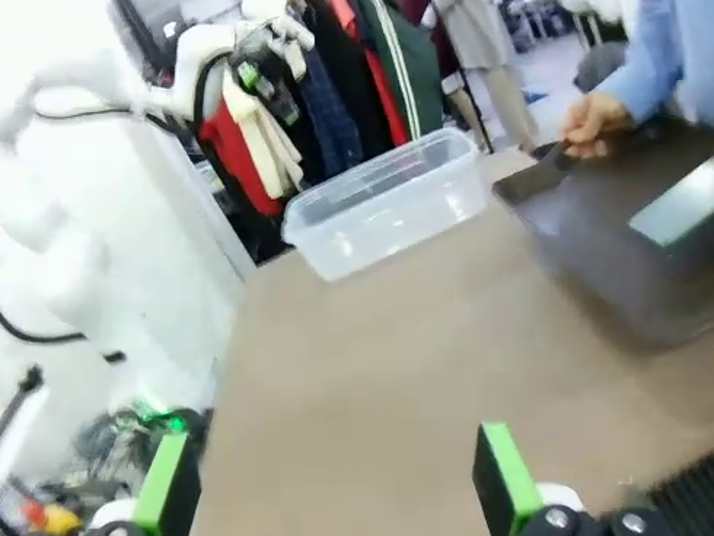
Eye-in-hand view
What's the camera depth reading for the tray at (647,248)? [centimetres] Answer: The picture puts the tray at (647,248) at a depth of 45.6 cm.
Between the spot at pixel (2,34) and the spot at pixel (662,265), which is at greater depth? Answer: Of the spot at pixel (2,34) and the spot at pixel (662,265), the one farther from the camera is the spot at pixel (2,34).
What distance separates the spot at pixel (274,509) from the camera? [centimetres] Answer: Measured from the camera, the spot at pixel (274,509) is 46.0 cm away.
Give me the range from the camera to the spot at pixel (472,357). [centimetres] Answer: In this image, the depth of the spot at pixel (472,357) is roughly 52.8 cm.
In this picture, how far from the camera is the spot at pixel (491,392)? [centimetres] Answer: The z-distance from the camera to the spot at pixel (491,392) is 47.3 cm.
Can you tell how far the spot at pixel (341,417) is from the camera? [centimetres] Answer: Looking through the camera, the spot at pixel (341,417) is about 54.1 cm away.
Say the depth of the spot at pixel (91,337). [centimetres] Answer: The camera depth at the spot at pixel (91,337) is 86.9 cm.
